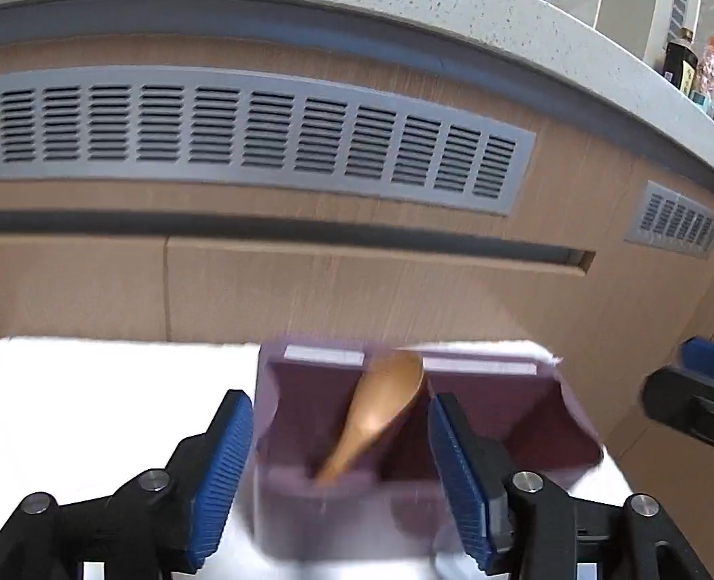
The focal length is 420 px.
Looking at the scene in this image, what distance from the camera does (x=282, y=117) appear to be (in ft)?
0.857

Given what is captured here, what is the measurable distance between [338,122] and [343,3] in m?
0.086

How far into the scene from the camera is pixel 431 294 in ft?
1.267

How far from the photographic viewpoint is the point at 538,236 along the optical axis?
381 millimetres

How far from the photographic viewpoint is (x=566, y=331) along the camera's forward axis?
482 millimetres

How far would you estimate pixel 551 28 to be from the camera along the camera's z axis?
241mm

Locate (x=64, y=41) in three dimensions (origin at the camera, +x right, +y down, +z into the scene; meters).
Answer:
(-0.188, -0.162, 0.185)

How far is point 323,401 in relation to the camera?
0.726 feet

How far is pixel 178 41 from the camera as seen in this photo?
0.213m

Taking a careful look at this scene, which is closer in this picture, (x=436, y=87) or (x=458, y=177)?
(x=436, y=87)

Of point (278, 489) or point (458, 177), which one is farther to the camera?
point (458, 177)

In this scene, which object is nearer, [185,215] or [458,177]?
[185,215]

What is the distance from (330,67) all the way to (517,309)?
1.023 feet

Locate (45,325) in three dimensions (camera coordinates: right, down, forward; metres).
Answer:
(-0.274, 0.032, 0.293)

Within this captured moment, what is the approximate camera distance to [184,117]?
242 mm

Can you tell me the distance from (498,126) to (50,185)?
346mm

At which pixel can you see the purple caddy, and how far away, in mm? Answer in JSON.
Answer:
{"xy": [568, 428], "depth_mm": 218}

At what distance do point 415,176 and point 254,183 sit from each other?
122 millimetres
